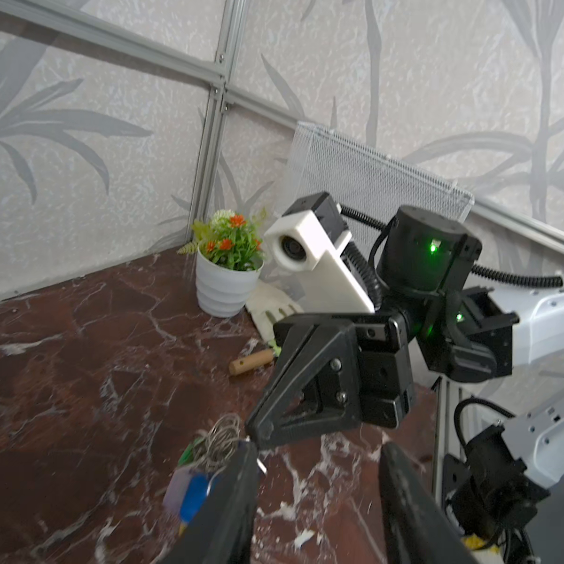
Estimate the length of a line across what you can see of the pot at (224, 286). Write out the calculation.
Real size ≈ 10.7 cm
Edge pixels: (195, 280), (251, 291)
Size in the image = √((251 - 195)² + (291 - 280)²) = 57 px
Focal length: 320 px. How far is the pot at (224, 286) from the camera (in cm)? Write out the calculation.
Distance = focal length · real size / size in the image = 320 · 10.7 / 57 = 60.1 cm
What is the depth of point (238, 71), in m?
0.72
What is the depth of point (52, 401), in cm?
40.0
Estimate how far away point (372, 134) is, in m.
0.66
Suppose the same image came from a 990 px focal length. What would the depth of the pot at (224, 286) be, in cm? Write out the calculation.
Distance = focal length · real size / size in the image = 990 · 10.7 / 57 = 185.8 cm
